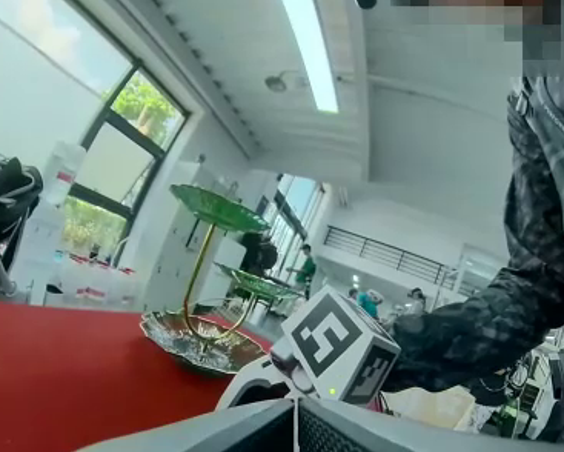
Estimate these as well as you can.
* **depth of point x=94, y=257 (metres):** 2.18
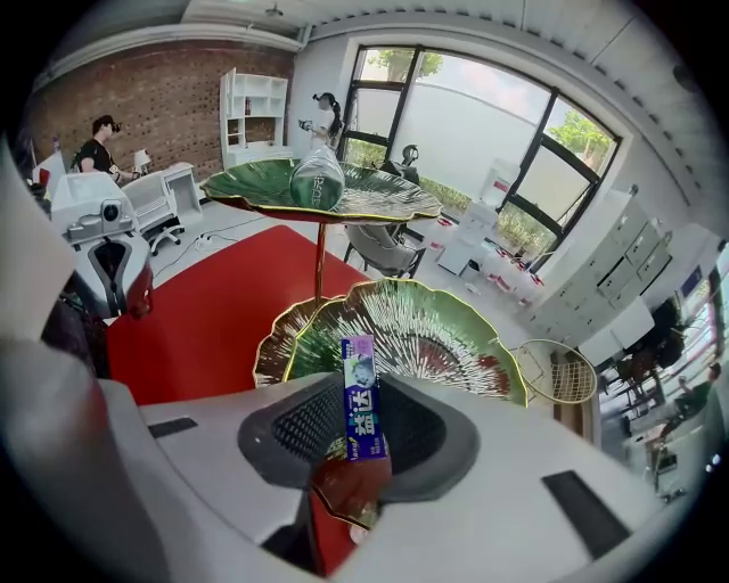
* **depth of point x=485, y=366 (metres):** 0.14
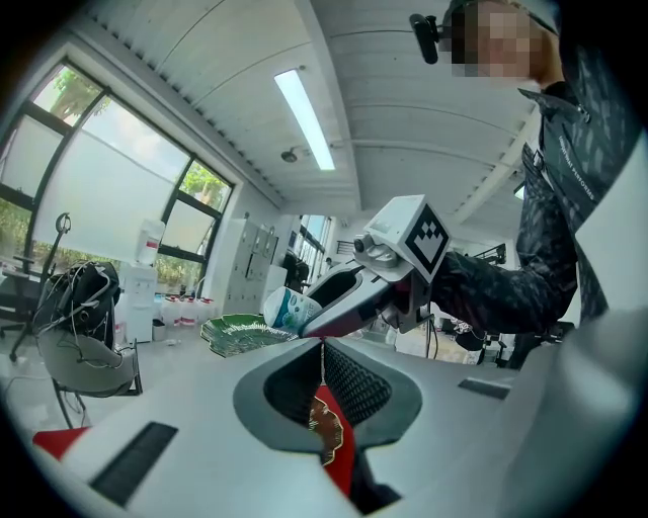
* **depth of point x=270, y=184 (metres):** 3.05
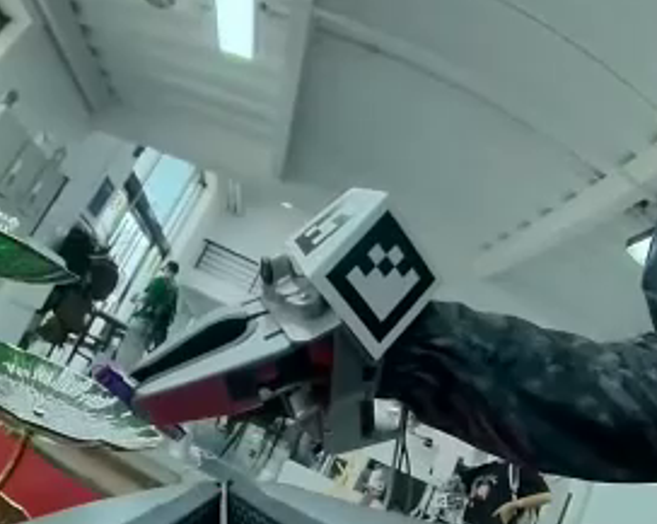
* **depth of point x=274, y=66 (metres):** 2.36
